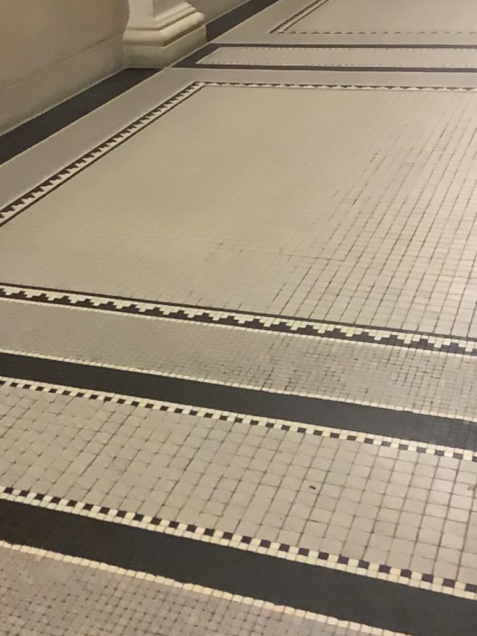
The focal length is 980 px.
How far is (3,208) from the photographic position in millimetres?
3856

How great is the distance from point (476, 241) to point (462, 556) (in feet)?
5.29

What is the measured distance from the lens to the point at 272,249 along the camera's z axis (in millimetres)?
3358

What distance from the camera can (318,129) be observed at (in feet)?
15.1

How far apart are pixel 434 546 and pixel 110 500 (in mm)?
687

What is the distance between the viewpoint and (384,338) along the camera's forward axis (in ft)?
9.04

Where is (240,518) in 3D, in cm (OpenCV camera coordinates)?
(0, 42, 208)

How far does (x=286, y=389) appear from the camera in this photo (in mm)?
2543

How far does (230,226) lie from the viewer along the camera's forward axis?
11.7 ft

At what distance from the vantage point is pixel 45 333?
2.88 m

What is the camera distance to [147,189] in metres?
3.97

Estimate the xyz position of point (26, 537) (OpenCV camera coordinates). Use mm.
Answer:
(-440, 456, 2042)

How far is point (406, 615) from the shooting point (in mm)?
1814

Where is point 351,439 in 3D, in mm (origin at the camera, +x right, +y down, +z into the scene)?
(261, 283, 2323)

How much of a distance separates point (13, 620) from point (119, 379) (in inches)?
35.2
